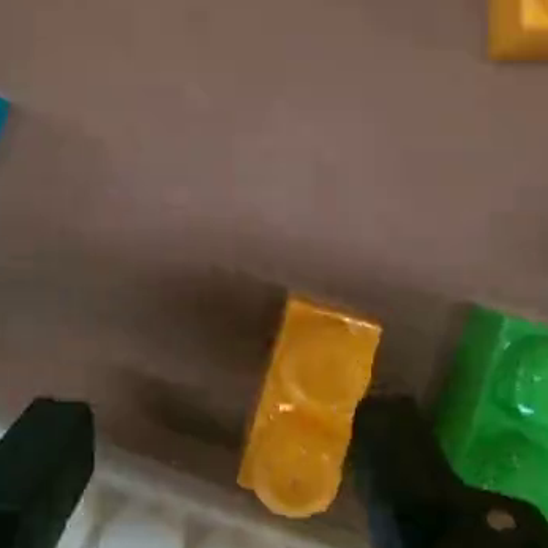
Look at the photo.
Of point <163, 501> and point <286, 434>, point <286, 434> is higher.
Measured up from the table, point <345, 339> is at 50 mm.
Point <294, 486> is 53 mm above the table.
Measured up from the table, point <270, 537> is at 23 mm.
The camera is 232 mm above the table.
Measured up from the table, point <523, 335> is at 37 mm.
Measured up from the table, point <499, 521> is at 139 mm.
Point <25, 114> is 0 mm above the table.
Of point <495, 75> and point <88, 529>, point <495, 75> is lower.
